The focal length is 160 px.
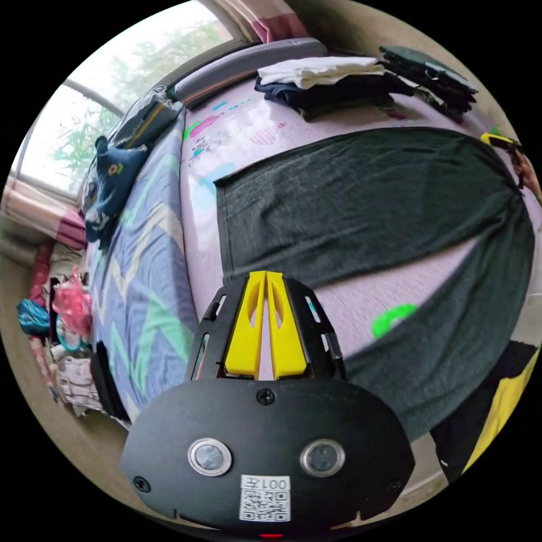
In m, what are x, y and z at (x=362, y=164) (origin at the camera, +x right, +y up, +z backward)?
(0.156, 0.196, -0.215)

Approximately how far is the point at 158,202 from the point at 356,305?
0.477 metres

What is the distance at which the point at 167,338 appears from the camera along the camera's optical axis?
232mm

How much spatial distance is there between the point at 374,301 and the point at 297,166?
26.3cm

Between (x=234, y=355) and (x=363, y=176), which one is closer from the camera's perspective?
(x=234, y=355)

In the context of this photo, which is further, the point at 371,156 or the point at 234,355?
the point at 371,156

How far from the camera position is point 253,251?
9.96 inches

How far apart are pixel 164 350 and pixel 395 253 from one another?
41.5 cm

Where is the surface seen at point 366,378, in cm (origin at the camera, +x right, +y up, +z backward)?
(12.7, -14.3, -17.2)

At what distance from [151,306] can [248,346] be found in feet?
0.998

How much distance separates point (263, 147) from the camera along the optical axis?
0.287 meters

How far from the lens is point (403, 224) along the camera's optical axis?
0.612 feet

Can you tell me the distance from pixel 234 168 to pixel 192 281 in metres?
0.260

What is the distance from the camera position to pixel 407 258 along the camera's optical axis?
0.587ft

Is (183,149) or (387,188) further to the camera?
(183,149)

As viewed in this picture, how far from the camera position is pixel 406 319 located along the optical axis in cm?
16.8

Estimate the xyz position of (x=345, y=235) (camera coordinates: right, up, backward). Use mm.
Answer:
(103, 57, -213)

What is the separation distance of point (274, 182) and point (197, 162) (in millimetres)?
282

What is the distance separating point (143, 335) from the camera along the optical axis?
25.9 centimetres

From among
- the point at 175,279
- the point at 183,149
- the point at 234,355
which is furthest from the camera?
the point at 183,149

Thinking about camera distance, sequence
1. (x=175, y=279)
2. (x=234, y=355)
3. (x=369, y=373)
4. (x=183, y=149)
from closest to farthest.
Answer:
(x=234, y=355), (x=369, y=373), (x=175, y=279), (x=183, y=149)

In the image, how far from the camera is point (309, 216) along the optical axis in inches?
9.25

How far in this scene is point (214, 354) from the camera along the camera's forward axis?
6.4 cm
